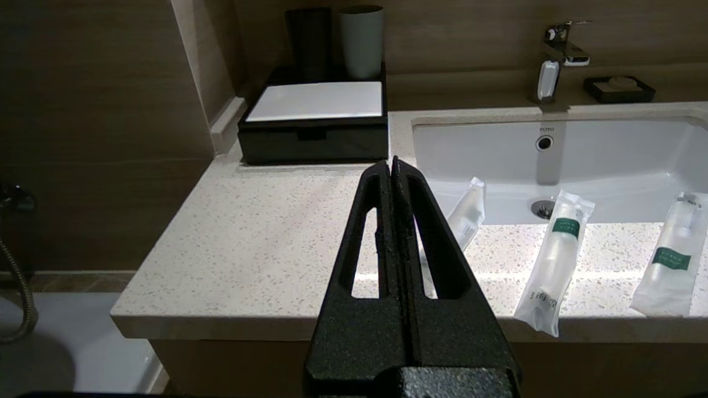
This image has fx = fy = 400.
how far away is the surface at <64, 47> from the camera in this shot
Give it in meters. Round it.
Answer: 0.54
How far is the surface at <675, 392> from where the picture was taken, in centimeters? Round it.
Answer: 43
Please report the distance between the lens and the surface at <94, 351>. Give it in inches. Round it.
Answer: 25
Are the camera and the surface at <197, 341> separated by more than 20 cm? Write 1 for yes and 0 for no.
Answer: 1
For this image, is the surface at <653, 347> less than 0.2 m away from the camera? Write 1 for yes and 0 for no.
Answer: 0
